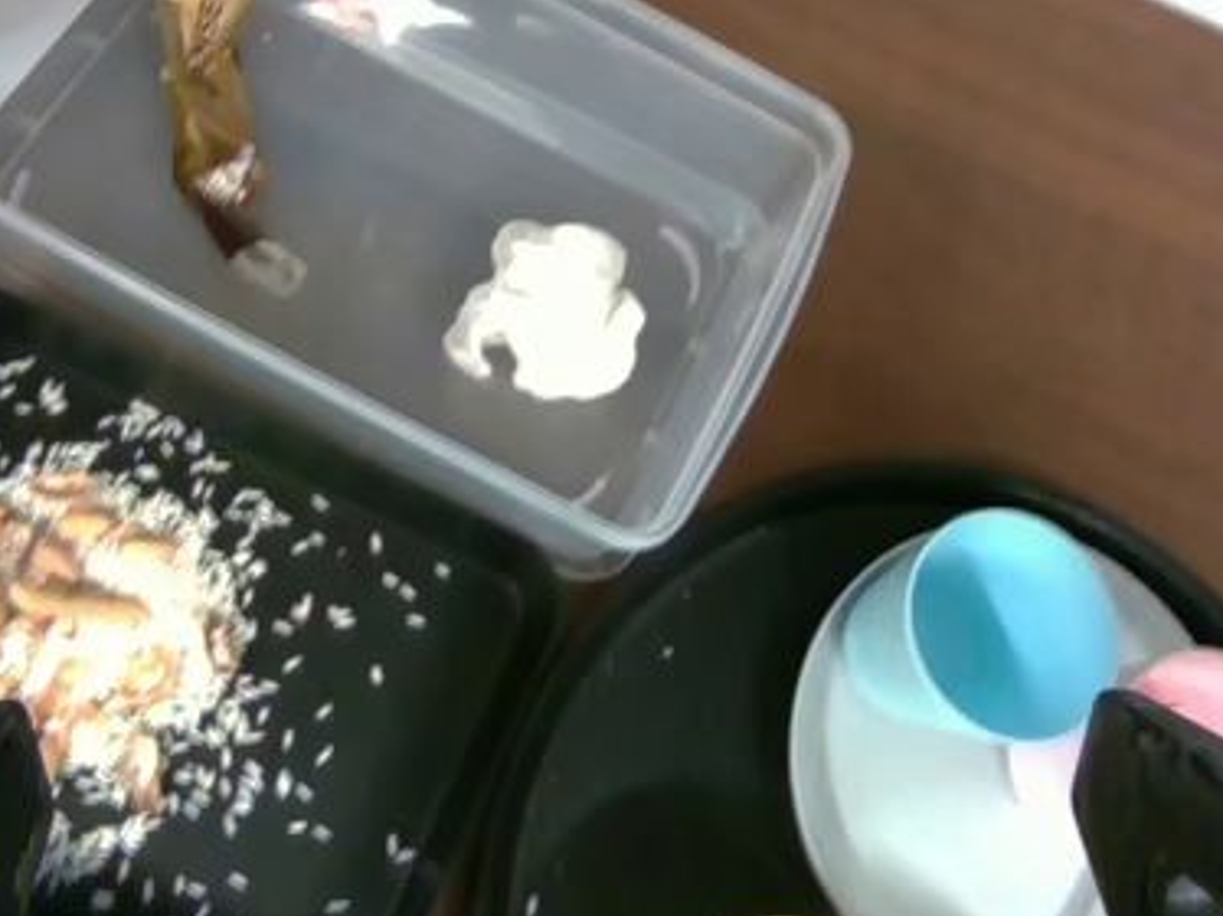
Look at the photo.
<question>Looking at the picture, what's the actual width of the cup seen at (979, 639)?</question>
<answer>~8.6 cm.</answer>
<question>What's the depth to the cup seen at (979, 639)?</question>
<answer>~37.8 cm.</answer>
